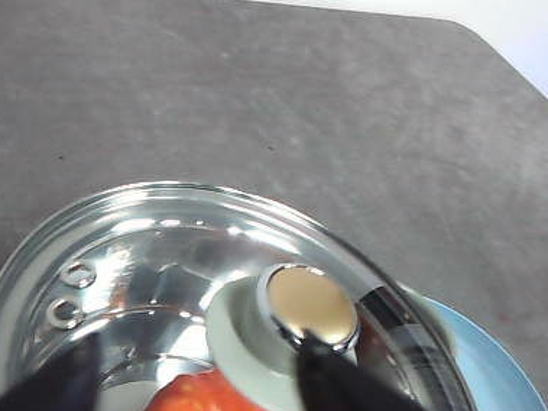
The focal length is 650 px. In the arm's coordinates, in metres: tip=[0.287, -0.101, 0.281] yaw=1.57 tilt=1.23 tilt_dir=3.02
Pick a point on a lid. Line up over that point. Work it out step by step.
Lid: pixel (162, 264)
Going straight down, the gripper lands: below the image
Gap right in the image ≈ 0.028 m
Gap up in the image ≈ 0.173 m
Image right, in the arm's axes = (cos(yaw), sin(yaw)) = (cos(1.57), sin(1.57)) = (0.001, 1.000)
Image up, in the arm's axes = (-sin(yaw), cos(yaw)) = (-1.000, 0.001)
Move = gap right × image right + gap up × image up = 0.028 × (0.001, 1.000) + 0.173 × (-1.000, 0.001) = (-0.173, 0.028) m
New position = tip + move = (0.287, -0.101) + (-0.173, 0.028) = (0.114, -0.073) m
Length of the move = √((-0.173)² + 0.028²) = 0.175 m
Already lined up (within 0.02 m)? 0.175 ≥ 0.02, so no
